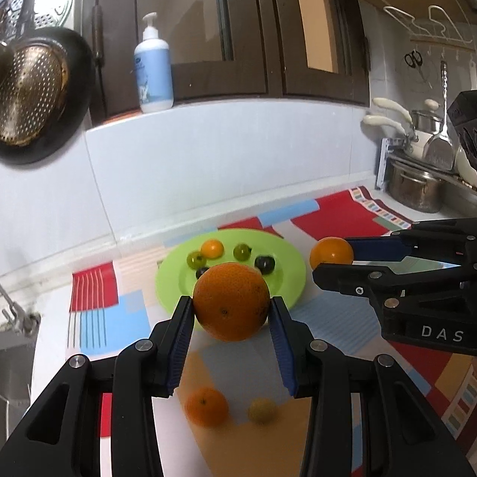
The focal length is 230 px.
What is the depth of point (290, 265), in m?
0.334
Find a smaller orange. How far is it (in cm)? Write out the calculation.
Pixel: (211, 248)
Endpoints: (200, 248), (224, 248)
Size in the image = 224 - 200 = 24 px
Actual size ~ 3.8 cm
Depth = focal length * actual size / size in the image = 230 * 3.8 / 24 = 36.4 cm
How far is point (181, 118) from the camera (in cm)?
33.0
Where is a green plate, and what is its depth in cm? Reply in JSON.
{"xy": [176, 279], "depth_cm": 33.3}
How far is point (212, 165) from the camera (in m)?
0.396
